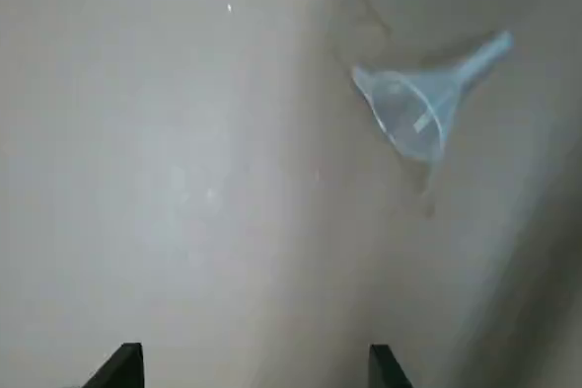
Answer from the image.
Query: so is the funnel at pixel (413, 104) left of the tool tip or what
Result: no
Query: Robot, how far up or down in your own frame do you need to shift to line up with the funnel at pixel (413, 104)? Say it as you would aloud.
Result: fourteen centimetres up
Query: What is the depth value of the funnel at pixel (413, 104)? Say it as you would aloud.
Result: thirty-seven centimetres
